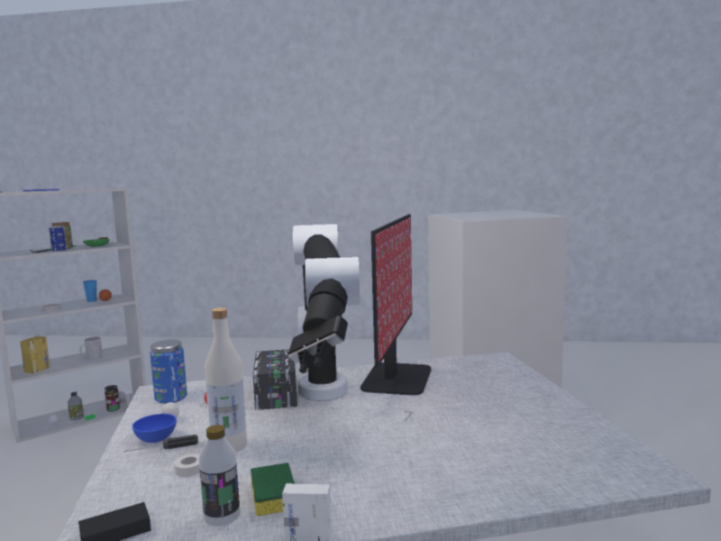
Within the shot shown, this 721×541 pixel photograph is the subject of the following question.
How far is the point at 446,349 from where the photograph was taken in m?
2.342

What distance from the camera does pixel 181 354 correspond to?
1455mm

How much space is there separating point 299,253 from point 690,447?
2.116 metres

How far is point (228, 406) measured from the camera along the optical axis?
1.156 meters

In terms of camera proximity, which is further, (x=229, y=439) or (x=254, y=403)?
(x=254, y=403)

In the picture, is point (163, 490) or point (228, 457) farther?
point (163, 490)

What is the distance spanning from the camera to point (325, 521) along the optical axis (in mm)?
871

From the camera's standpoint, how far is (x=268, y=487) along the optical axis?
38.71 inches

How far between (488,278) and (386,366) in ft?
2.464

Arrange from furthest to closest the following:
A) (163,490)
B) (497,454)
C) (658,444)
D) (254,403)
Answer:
(658,444) → (254,403) → (497,454) → (163,490)

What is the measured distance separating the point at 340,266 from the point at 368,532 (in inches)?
19.26

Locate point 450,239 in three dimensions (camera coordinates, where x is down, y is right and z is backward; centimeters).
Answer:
(-12.3, 35.4, -221.6)

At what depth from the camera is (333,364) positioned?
1.458 meters

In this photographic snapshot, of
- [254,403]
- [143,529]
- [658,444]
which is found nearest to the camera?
[143,529]

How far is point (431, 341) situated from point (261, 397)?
128.9cm

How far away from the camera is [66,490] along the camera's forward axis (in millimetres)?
2290

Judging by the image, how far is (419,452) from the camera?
1.155m

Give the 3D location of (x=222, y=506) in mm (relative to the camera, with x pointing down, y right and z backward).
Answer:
(388, -228, -925)

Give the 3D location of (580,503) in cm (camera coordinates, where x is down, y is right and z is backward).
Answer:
(39.8, 37.7, -96.1)

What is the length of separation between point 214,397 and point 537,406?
763 mm

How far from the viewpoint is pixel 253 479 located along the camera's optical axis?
1011 mm

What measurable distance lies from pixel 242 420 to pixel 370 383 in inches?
16.97
